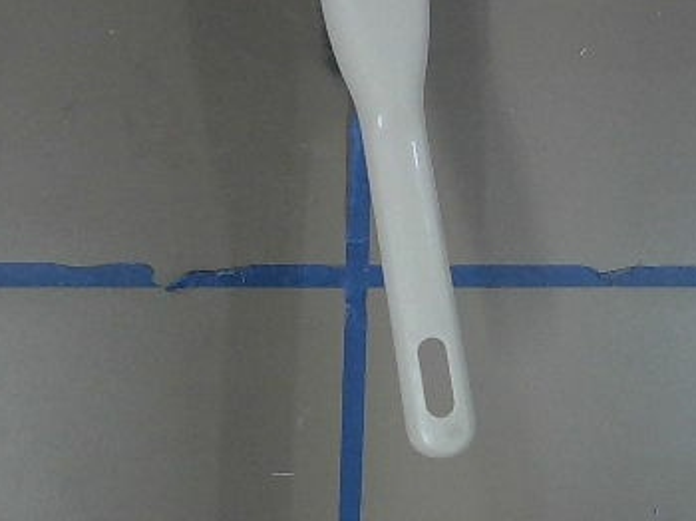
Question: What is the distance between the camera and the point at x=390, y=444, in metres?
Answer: Roughly 0.411 m from the viewpoint.

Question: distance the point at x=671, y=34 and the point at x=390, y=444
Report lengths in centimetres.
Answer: About 21.5 cm, straight-line.

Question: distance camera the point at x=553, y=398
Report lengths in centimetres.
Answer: Close to 41.5 cm.

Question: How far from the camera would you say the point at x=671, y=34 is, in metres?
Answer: 0.391 m or so.

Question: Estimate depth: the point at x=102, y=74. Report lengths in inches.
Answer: Around 14.5 in.

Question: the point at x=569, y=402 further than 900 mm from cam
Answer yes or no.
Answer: No.

